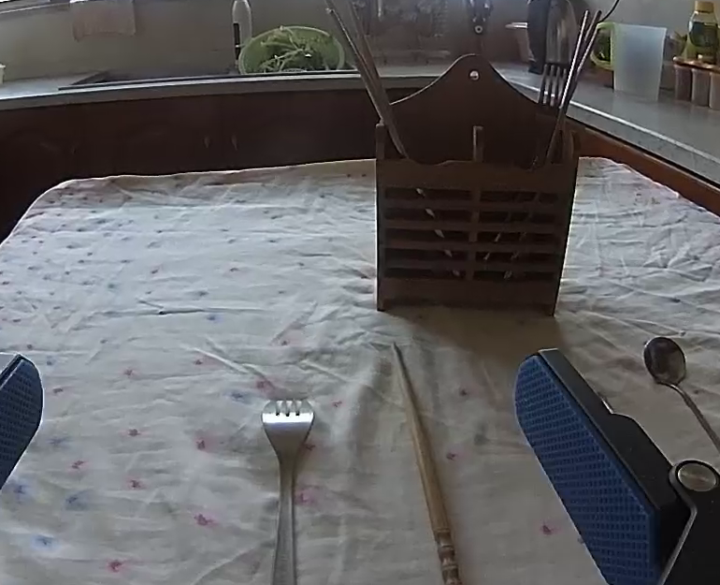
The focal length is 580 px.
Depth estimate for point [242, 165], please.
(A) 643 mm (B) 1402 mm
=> B
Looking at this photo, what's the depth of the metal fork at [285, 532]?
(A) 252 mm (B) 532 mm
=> A
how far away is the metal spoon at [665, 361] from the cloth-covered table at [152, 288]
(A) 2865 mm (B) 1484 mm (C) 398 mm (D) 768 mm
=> C
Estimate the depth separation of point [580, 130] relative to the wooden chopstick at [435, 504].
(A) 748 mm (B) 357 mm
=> A
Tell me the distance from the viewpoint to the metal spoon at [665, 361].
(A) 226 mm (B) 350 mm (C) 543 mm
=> B
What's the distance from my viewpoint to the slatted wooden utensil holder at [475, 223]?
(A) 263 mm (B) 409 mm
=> B
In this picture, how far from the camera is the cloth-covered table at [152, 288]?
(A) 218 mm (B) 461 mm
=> B
